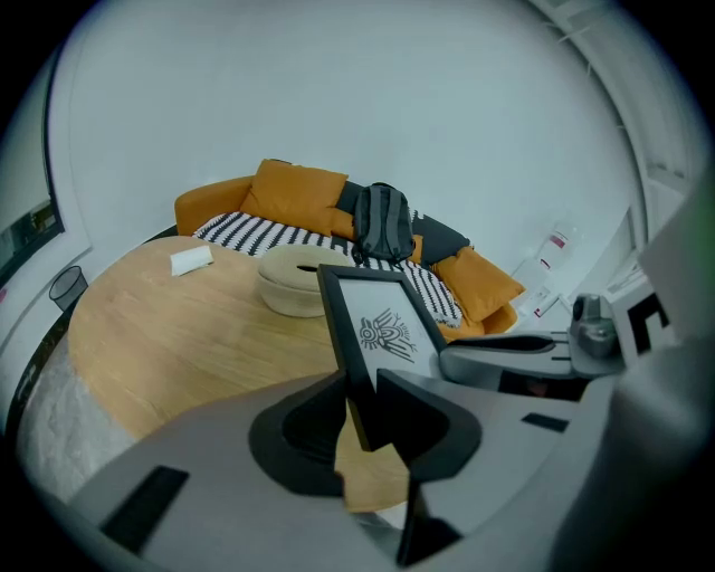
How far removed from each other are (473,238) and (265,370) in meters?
1.435

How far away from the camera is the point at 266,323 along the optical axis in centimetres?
32.6

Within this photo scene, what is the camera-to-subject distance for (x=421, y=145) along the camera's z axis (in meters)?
0.807

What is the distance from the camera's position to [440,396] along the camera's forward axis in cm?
6.2

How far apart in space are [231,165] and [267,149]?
31.1 centimetres

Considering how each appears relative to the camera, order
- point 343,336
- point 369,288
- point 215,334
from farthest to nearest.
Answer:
point 215,334 → point 369,288 → point 343,336

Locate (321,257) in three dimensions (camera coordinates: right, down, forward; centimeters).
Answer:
(-9.0, -7.3, 40.8)

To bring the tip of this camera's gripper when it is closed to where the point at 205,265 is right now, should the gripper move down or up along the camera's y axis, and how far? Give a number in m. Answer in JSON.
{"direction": "up", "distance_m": 0.111}

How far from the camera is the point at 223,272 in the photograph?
37.5 centimetres

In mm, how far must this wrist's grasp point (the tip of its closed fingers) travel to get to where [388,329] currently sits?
36

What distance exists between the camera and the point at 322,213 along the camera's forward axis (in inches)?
32.31

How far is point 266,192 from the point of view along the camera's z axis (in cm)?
77.7

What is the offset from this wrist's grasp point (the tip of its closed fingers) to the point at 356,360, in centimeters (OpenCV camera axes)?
(-0.9, -0.2, 0.2)

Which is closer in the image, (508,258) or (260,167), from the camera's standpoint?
(260,167)

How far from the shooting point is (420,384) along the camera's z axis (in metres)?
0.076

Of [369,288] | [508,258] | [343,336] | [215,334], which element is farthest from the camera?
[508,258]

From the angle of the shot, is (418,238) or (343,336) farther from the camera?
(418,238)

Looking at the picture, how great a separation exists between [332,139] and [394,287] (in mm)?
1113

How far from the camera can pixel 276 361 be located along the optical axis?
0.278 metres

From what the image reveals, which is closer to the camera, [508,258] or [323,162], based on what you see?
[323,162]

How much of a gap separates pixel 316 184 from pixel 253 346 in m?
0.844

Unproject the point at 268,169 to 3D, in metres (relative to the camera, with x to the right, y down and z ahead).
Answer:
(-0.510, -0.676, 0.783)

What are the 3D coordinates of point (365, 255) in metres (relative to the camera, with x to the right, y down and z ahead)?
(0.042, -0.161, 0.847)

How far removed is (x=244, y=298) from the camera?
34.6 cm

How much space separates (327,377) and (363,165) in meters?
1.137

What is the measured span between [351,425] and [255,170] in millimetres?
1396

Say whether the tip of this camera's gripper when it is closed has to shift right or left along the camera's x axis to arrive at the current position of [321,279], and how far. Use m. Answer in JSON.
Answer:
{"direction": "left", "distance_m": 0.039}
